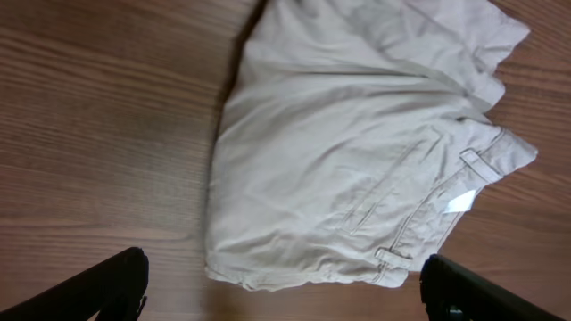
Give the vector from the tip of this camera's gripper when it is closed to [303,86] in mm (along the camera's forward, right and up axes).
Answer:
(150, 16, 97)

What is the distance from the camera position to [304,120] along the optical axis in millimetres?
250

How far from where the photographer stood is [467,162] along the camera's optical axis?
29.4 centimetres

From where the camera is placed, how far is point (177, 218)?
0.296 m

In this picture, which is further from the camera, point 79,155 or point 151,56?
point 79,155

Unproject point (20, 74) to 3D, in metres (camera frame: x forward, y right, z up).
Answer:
(0.217, -0.200, 0.066)

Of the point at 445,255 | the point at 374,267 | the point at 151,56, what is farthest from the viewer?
the point at 445,255

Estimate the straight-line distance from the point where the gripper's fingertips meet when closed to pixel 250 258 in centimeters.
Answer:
21.4

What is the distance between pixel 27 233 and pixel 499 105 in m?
0.501

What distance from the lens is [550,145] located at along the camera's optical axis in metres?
0.362

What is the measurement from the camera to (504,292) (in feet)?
0.218

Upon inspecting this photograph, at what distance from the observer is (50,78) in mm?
222

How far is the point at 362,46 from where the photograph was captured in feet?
0.822

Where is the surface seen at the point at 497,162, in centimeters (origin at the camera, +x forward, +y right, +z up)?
(28.2, 20.8, -0.1)

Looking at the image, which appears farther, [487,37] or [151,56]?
[487,37]

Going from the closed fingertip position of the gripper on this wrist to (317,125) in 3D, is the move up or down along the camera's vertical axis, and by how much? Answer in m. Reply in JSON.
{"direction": "up", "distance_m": 0.065}

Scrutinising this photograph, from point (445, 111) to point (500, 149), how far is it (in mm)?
66

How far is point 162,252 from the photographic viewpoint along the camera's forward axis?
0.311 metres

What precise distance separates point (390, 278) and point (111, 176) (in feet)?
1.074

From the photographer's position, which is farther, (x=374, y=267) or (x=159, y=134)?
(x=374, y=267)

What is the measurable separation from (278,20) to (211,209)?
177 millimetres

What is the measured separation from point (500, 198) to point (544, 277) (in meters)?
0.245

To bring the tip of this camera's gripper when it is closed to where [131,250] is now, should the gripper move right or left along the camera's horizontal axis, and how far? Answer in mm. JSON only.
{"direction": "left", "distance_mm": 46}

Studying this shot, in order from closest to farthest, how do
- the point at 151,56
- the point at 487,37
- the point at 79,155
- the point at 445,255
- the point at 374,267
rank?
the point at 151,56 < the point at 79,155 < the point at 487,37 < the point at 374,267 < the point at 445,255

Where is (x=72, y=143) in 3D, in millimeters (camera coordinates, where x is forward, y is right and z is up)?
(245, -183, 16)

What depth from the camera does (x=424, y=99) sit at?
0.266 meters

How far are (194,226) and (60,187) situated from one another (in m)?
0.126
